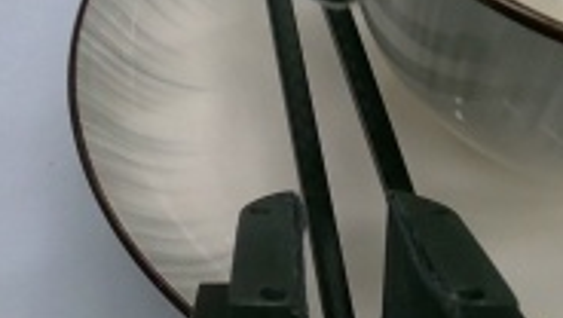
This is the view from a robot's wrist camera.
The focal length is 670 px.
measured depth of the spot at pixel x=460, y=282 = 7.7 cm
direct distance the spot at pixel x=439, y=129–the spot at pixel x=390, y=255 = 7.4 cm
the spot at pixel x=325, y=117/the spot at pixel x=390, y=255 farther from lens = the spot at pixel x=325, y=117
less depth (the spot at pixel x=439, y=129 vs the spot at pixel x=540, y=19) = the spot at pixel x=540, y=19
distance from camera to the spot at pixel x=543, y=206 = 15.0 cm
